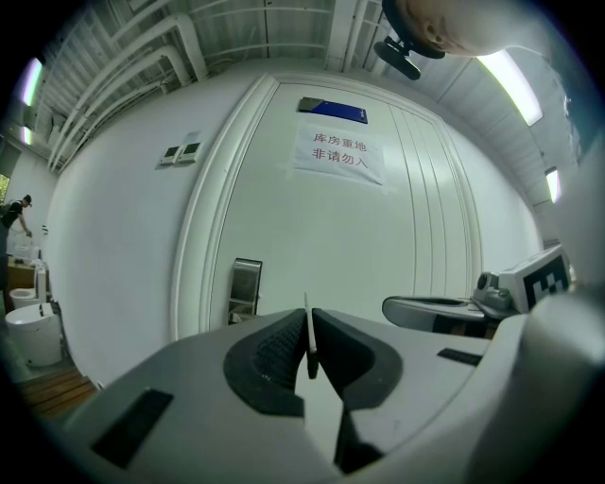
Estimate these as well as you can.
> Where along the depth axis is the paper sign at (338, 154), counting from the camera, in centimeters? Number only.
41.4
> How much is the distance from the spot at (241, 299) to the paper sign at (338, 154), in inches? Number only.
19.9
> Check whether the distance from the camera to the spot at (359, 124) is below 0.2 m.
no
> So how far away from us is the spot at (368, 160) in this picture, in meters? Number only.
0.419
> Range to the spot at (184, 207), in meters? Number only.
0.351
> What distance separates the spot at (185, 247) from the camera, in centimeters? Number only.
31.3
